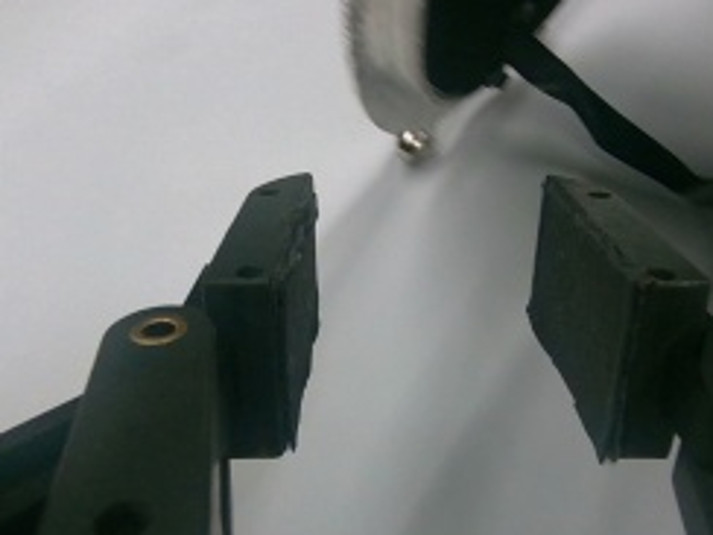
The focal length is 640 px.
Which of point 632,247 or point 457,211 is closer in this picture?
point 632,247

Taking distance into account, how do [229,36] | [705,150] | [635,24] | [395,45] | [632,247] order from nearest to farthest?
[632,247], [395,45], [705,150], [635,24], [229,36]

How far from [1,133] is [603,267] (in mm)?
230

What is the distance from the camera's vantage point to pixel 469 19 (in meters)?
0.129

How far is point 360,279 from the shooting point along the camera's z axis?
0.551 feet

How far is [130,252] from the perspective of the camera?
190mm

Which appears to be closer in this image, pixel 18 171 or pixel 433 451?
pixel 433 451

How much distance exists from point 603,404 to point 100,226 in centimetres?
16.4

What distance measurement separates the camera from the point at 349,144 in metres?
0.197

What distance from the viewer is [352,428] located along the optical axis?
5.73 inches

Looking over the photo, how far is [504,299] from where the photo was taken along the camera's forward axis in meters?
0.156

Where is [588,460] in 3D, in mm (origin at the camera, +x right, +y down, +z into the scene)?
(49, 40, 130)

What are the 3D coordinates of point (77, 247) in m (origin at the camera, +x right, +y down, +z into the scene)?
(-0.084, -0.006, 0.196)

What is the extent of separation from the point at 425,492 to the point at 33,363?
111 mm

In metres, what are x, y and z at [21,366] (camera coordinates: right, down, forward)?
(-0.090, 0.027, 0.175)

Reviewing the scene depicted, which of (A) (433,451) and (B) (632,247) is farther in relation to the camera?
(A) (433,451)

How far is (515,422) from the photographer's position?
13.8cm

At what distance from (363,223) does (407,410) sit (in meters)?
0.057

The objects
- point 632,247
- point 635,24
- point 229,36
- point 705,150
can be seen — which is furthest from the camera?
point 229,36

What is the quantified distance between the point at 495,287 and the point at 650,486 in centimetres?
5.7

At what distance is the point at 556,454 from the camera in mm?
132

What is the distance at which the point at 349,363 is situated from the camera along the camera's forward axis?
15.5cm

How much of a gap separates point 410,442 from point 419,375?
0.053 ft
